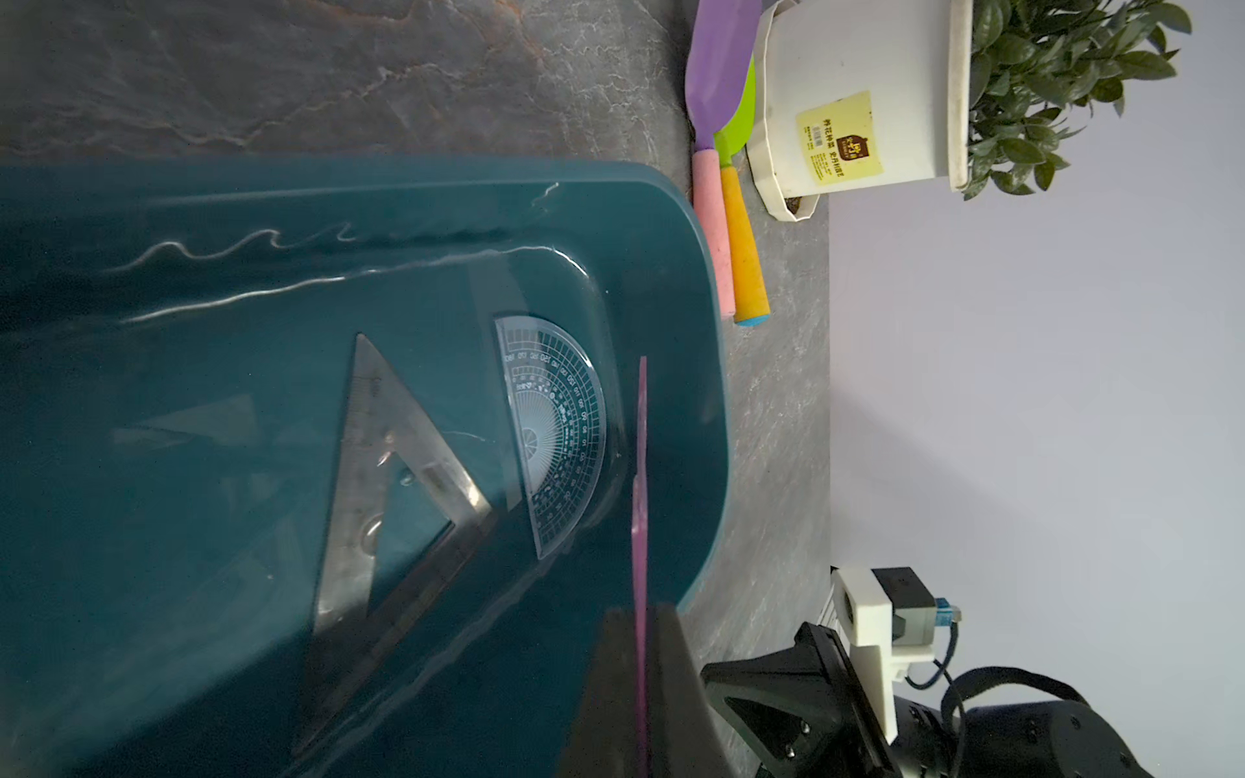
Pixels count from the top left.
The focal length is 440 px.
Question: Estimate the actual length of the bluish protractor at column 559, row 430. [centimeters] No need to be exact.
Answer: 10 cm

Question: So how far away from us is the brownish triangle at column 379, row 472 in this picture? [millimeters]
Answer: 143 mm

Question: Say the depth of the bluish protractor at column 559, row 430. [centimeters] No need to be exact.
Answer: 20 cm

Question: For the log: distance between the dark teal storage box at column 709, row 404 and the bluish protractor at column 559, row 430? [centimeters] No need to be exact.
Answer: 7 cm

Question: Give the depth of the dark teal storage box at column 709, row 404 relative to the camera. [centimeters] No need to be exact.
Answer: 20 cm

